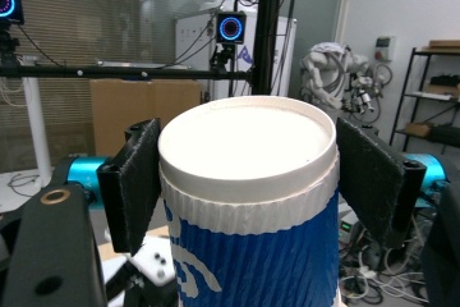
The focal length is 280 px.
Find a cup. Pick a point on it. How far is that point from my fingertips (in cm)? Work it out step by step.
Where the fingertips would meet: at (248, 169), depth ≈ 11.2 cm
Cup: at (247, 149), depth ≈ 8.5 cm
Ahead = object depth - fingertip depth = 8.5 - 11.2 = -2.7 cm
Right of the fingertips ≈ -0.2 cm
Down from the fingertips ≈ -0.8 cm
Total distance = sqrt(ahead^2 + right^2 + down^2) = sqrt((-2.7)^2 + (-0.2)^2 + (-0.8)^2) = 2.8 cm
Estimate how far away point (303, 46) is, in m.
3.17
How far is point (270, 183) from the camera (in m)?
0.07
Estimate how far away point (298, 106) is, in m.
0.11
